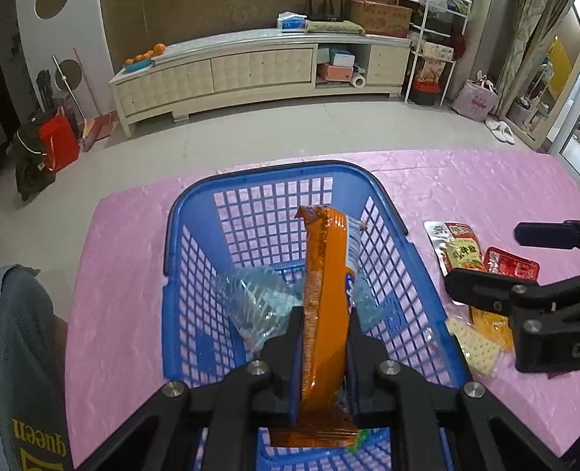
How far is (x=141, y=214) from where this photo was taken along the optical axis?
1.267 feet

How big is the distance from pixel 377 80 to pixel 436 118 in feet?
1.438

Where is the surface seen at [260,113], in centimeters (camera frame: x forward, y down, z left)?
(139.8, -66.2, 17.0)

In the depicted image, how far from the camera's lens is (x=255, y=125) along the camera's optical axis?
1328mm

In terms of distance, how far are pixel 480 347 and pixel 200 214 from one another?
0.320 metres

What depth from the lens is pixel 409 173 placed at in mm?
426

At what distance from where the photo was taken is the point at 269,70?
1294 millimetres

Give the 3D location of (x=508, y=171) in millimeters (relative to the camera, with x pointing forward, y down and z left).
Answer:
(445, -145, -465)

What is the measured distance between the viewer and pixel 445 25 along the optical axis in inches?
43.13

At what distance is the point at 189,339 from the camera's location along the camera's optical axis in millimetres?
178

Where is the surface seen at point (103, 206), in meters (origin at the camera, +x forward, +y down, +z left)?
(0.403, -0.052, 0.331)

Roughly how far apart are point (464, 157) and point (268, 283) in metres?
0.468

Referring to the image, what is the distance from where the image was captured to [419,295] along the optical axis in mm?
169

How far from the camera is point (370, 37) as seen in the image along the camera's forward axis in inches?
47.18

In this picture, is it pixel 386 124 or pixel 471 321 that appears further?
pixel 386 124

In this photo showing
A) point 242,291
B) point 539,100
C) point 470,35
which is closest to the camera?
point 242,291

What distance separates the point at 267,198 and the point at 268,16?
5.467 feet

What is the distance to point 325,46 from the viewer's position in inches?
50.33

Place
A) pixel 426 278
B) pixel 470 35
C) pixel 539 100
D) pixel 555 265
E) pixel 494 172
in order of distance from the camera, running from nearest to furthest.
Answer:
1. pixel 426 278
2. pixel 555 265
3. pixel 494 172
4. pixel 470 35
5. pixel 539 100

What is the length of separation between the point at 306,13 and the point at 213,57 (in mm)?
671

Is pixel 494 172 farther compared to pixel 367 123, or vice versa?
pixel 367 123

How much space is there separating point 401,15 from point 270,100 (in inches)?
37.73

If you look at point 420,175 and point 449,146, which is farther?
point 449,146
